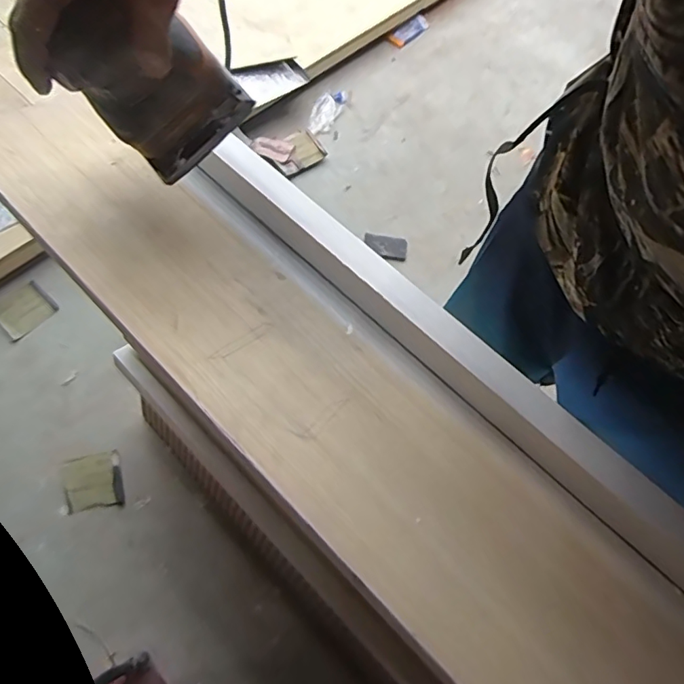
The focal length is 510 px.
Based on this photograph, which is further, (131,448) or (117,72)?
(131,448)

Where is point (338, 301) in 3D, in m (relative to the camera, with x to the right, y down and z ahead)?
(-0.003, -0.037, 0.464)

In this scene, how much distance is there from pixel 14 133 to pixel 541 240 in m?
0.508

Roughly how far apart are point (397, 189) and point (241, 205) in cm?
97.9

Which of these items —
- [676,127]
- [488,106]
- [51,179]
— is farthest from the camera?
[488,106]

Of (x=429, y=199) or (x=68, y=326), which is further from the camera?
(x=429, y=199)

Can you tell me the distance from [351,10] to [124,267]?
154.4 cm

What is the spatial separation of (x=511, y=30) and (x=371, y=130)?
0.692 metres

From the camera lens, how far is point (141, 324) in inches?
15.58

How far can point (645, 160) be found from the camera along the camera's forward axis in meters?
0.263

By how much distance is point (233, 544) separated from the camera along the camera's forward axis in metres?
1.016

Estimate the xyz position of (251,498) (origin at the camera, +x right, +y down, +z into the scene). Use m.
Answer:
(-0.133, 0.230, 0.744)

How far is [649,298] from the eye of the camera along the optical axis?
385mm

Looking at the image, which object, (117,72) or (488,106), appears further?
(488,106)

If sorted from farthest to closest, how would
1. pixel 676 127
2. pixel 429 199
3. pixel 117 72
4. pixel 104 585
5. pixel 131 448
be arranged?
pixel 429 199 → pixel 131 448 → pixel 104 585 → pixel 117 72 → pixel 676 127

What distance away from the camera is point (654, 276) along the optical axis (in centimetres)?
35.1

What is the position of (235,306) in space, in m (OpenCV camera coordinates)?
(-0.091, -0.030, 0.431)

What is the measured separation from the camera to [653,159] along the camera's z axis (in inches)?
10.01

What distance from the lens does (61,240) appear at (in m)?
0.420

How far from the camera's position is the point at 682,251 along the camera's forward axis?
286 millimetres

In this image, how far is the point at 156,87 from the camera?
0.373 m

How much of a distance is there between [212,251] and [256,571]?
754mm

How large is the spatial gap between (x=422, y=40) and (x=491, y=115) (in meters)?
0.375
